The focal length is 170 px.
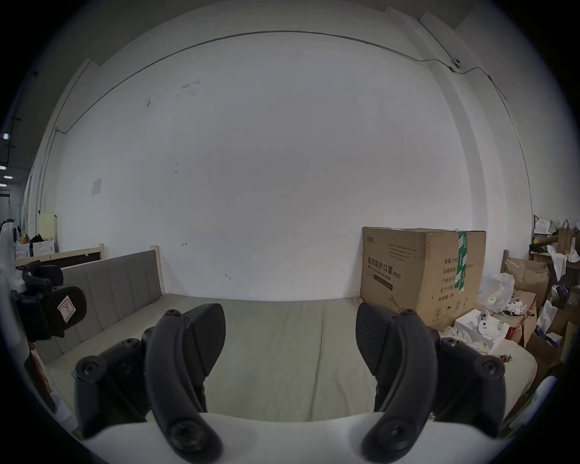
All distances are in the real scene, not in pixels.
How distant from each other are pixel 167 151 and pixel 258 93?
0.851m

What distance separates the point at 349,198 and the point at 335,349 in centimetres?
89.4

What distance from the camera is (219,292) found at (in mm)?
1100

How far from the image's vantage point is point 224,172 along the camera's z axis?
1065 millimetres

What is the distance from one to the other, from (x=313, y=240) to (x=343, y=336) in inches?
24.08

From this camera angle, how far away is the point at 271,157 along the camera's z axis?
1.066 metres

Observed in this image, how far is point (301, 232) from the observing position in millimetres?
1094

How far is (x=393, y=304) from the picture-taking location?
0.681m

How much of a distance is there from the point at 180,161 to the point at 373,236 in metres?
1.441

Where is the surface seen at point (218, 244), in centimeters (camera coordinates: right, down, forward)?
(-47.9, 7.9, 108.6)

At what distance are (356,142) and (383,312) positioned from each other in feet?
4.149

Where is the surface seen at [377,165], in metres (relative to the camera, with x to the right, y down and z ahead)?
(0.621, -0.477, 1.063)

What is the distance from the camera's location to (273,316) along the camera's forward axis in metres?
0.889

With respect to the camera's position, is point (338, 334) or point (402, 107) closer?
point (338, 334)

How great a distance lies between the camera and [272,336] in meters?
0.697

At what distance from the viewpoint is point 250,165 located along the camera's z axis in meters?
1.066

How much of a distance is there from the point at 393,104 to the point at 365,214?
1.042 meters

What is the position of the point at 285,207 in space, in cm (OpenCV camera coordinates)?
(-3.1, -15.9, 108.4)

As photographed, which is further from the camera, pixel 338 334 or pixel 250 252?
pixel 250 252

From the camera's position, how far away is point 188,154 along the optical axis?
3.442 ft

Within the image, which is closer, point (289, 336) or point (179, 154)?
point (289, 336)
